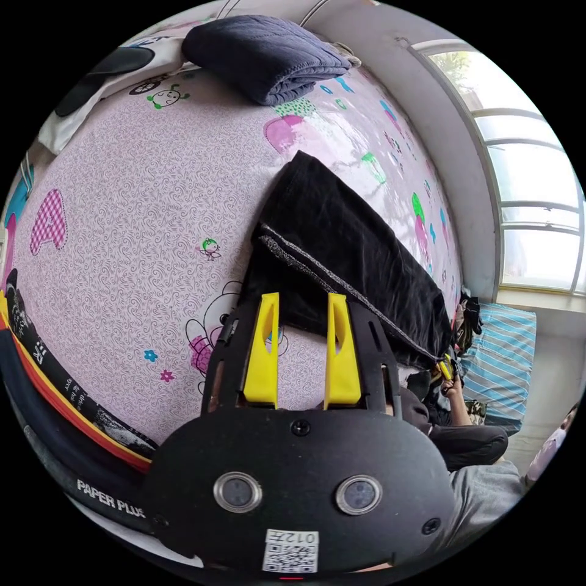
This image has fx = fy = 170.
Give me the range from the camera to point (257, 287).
20.7 cm
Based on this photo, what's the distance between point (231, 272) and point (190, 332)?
8.6 cm
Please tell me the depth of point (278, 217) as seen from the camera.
20.9 cm
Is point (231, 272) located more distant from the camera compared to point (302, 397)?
No
